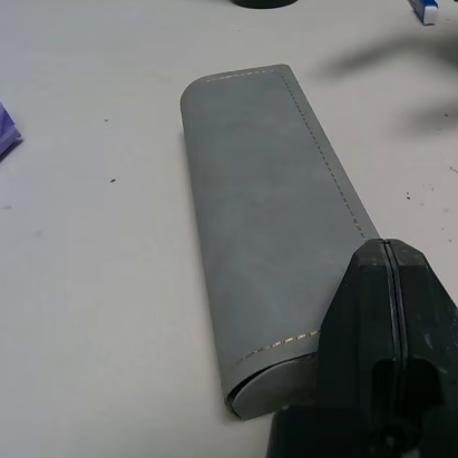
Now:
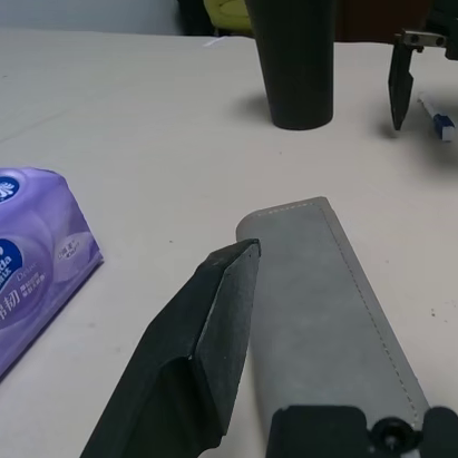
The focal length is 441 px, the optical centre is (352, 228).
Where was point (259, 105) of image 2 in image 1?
out of view
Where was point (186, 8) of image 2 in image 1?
out of view
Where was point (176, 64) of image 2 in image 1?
out of view
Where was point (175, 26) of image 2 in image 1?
out of view
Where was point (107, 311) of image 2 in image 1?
[25, 192]
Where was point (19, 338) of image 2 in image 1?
out of view
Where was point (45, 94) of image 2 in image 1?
out of view
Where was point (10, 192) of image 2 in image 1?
out of view
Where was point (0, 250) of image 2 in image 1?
out of view
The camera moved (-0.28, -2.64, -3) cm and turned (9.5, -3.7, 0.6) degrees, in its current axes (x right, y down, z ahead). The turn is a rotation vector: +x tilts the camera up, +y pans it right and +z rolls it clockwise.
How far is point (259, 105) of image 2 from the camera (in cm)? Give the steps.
Same point in image 1: out of view, so can't triangulate
Depth ≈ 50.2 cm
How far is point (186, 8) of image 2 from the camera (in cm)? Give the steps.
Same point in image 1: out of view, so can't triangulate
Depth ≈ 191.9 cm
